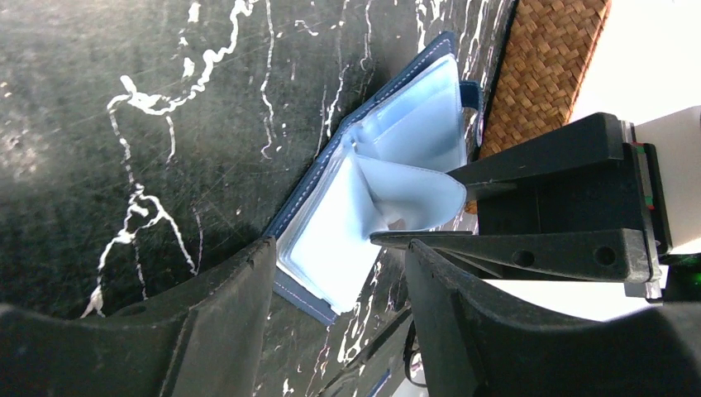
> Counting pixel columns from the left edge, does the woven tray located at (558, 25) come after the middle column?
yes
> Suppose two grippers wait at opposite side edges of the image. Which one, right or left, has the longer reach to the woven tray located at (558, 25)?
left
